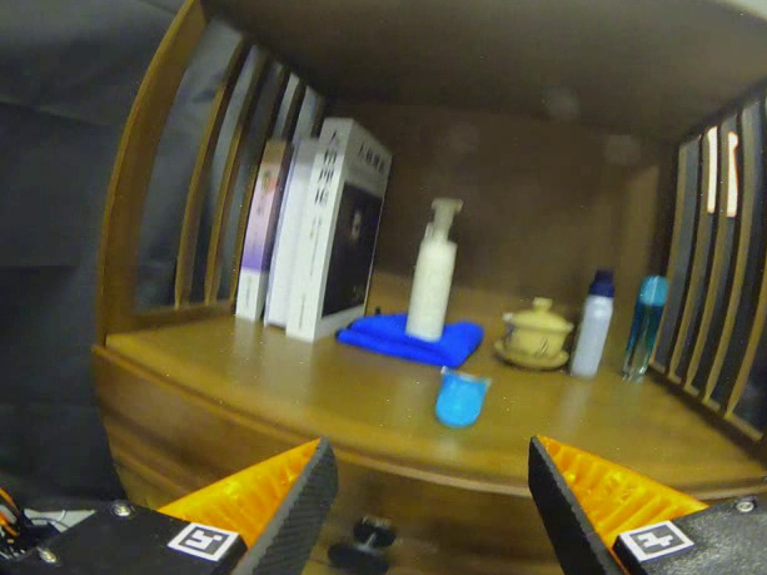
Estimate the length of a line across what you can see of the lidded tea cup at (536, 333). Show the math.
Real span ≈ 7.4 cm
Edges: (503, 329), (569, 338)
Span in pixels = sqrt((569 - 503)^2 + (338 - 329)^2) = 67 px
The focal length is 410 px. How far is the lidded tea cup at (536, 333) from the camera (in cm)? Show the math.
Depth = focal length * real span / span in pixels = 410 * 7.4 / 67 = 45.3 cm
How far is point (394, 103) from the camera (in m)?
0.55
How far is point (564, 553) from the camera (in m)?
0.08
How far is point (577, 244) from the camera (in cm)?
52.0
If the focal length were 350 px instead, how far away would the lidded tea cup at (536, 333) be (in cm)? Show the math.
Depth = focal length * real span / span in pixels = 350 * 7.4 / 67 = 38.7 cm
